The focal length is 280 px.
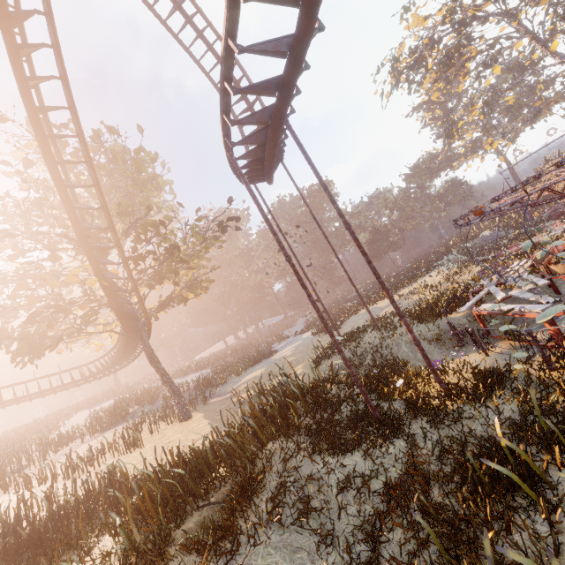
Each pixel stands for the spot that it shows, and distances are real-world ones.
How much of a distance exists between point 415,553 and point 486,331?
849 cm

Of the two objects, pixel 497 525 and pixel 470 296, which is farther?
pixel 470 296

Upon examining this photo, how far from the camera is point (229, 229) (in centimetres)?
7331

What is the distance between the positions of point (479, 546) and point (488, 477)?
123cm

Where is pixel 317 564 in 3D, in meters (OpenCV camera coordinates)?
(0.62, 4.98, 4.99)

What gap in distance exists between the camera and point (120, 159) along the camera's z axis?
16.6 m

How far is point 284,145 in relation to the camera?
10.9m

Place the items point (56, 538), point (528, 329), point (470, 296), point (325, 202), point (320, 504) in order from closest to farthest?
1. point (320, 504)
2. point (528, 329)
3. point (56, 538)
4. point (470, 296)
5. point (325, 202)

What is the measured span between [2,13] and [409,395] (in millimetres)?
18034

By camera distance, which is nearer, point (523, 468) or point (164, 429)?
point (523, 468)

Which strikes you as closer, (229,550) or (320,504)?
(229,550)

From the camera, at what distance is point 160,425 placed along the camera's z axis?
1848cm

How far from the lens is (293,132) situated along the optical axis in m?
8.99

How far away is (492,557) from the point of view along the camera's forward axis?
342 cm

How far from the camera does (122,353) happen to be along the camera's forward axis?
79.0ft

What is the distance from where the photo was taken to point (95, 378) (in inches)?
1157

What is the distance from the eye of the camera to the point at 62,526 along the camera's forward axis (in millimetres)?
9570

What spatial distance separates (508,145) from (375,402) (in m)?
43.4

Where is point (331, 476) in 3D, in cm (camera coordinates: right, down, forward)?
(108, 426, 621)

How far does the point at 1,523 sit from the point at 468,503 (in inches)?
660

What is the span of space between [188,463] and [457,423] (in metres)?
9.58

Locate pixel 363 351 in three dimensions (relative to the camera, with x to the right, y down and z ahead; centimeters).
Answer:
(406, 348, 1420)

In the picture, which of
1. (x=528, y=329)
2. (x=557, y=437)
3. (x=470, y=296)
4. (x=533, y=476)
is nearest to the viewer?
(x=533, y=476)
